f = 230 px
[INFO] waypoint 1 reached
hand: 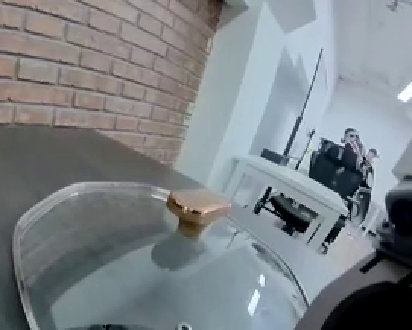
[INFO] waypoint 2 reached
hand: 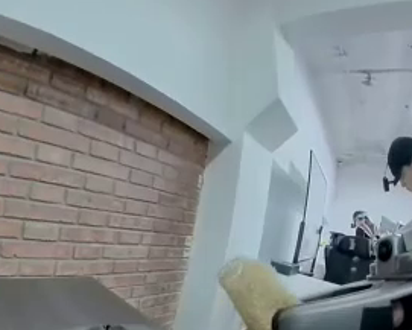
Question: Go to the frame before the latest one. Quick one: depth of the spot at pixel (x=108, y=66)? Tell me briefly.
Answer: Maybe 677 mm.

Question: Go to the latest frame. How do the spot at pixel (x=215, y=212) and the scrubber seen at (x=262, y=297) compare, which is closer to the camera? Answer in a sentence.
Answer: The scrubber seen at (x=262, y=297) is in front.

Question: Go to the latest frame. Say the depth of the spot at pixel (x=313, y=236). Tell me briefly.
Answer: 2487 mm.

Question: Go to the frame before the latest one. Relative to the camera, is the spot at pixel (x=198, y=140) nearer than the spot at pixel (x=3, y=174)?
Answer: No.

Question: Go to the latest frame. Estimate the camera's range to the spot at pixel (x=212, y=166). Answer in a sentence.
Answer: Its depth is about 1237 mm.

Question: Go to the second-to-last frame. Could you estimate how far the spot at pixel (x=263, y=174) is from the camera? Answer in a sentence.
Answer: It's about 1249 mm away.

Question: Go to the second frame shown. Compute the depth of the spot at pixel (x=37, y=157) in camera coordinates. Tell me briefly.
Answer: Around 535 mm.

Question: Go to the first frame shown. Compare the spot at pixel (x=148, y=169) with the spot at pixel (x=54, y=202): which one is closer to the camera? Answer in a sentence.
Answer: The spot at pixel (x=54, y=202) is nearer the lens.

